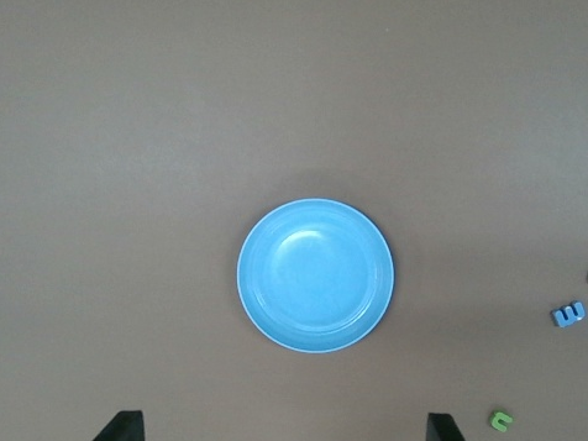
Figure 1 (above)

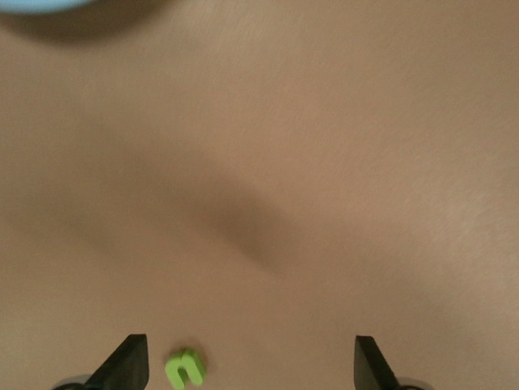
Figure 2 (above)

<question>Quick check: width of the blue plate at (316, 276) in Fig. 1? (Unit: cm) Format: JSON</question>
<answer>{"result_cm": 20.1}</answer>
